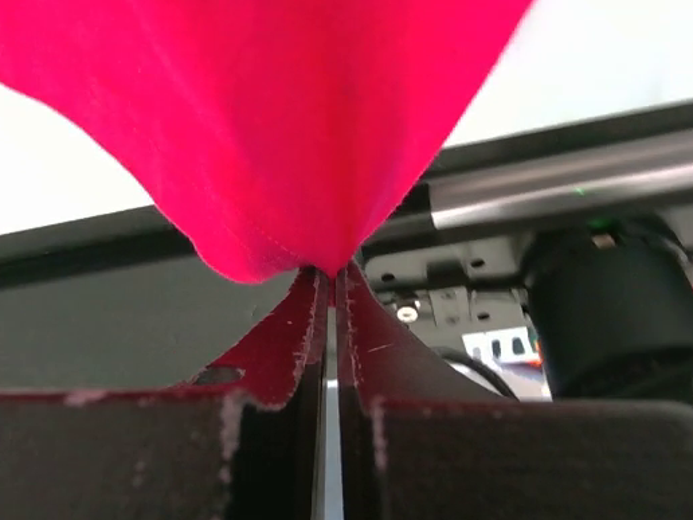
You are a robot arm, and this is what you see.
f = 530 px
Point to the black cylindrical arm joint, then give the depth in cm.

(609, 311), 21 cm

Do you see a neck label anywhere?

no

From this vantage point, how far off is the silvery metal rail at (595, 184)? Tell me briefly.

Somewhere near 22 cm.

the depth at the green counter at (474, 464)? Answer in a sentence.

I can't see the green counter here.

